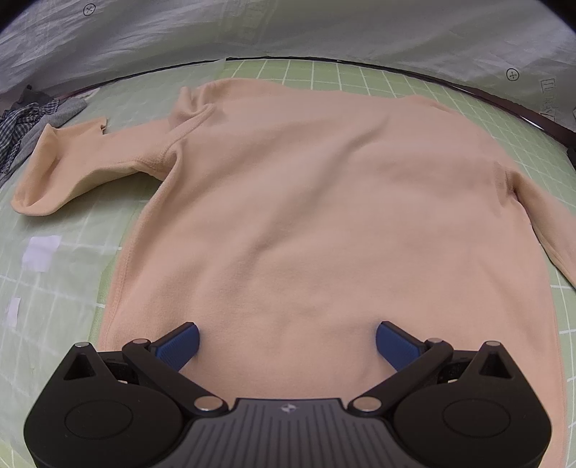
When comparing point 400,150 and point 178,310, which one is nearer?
point 178,310

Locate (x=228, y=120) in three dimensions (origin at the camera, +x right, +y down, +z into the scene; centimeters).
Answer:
(-5.5, -13.4, 22.4)

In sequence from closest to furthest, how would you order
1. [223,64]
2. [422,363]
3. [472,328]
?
[422,363]
[472,328]
[223,64]

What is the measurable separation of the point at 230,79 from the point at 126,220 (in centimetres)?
20.2

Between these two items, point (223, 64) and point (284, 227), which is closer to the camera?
point (284, 227)

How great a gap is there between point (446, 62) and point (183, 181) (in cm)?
45.5

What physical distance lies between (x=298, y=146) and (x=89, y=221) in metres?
0.196

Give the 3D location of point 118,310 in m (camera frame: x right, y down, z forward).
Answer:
(-0.109, 0.031, 0.147)

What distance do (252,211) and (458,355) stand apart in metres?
0.149

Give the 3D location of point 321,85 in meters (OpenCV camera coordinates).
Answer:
(0.046, -0.233, 0.296)

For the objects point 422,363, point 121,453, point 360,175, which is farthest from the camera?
point 360,175

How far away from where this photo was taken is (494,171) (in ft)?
0.640

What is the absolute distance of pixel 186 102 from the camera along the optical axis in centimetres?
22.0

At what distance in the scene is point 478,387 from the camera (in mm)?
56

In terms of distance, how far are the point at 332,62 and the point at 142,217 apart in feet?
1.276

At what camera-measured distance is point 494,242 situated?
18.2 cm

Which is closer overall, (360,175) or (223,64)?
(360,175)

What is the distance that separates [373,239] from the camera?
0.175 metres

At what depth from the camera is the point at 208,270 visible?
0.166m

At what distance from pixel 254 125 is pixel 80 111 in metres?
0.382

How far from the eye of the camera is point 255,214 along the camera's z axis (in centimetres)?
17.8

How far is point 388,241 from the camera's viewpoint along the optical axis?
17.4cm

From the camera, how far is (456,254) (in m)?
0.168
